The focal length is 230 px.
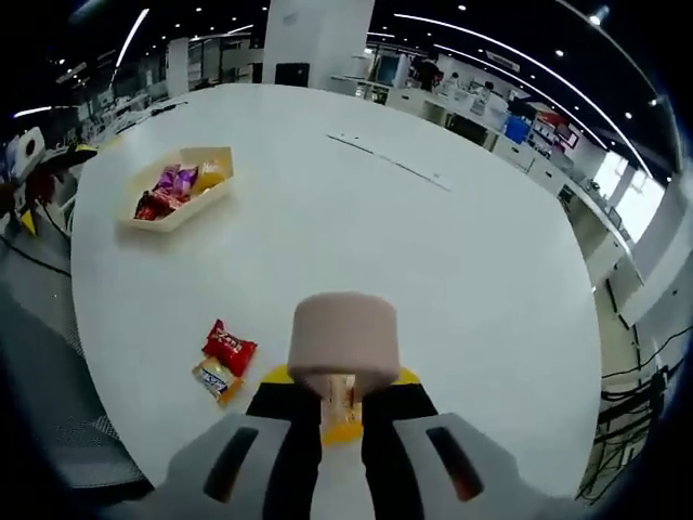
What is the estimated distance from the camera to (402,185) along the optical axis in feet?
1.189

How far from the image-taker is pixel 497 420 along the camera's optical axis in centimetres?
13.9

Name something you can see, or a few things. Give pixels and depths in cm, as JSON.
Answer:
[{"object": "red packet", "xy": [230, 346], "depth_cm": 15.5}]

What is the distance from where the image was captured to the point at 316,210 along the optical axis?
0.284m

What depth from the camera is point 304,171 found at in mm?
345

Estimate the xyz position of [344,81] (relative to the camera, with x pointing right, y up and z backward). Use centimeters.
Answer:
(1.7, 250.3, -244.1)

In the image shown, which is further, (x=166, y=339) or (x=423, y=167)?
(x=423, y=167)

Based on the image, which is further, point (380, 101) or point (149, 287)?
point (380, 101)

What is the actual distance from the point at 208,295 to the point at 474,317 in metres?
0.270

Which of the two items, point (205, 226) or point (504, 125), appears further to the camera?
point (504, 125)

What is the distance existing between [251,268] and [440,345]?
195 mm

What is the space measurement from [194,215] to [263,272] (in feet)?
0.469

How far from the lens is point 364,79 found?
197.1 centimetres

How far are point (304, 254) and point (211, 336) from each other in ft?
0.408

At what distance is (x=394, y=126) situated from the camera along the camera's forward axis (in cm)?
62.6

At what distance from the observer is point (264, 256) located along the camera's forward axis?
0.227 metres

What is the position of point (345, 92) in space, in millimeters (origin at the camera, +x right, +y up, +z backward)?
(32, 2413, -2595)

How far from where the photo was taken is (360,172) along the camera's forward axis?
0.367 metres
